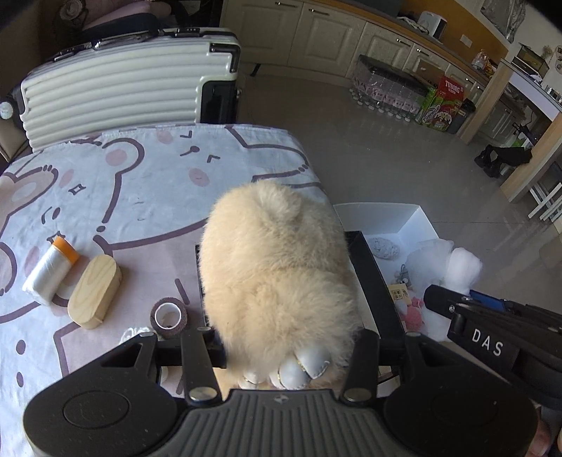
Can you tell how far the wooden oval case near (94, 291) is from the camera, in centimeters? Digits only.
24.5
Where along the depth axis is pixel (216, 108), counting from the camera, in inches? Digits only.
18.3
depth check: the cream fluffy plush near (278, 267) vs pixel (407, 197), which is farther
pixel (407, 197)
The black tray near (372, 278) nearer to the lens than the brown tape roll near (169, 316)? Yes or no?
No.
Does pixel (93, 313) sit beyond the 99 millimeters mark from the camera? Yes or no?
Yes.
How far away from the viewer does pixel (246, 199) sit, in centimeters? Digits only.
11.7
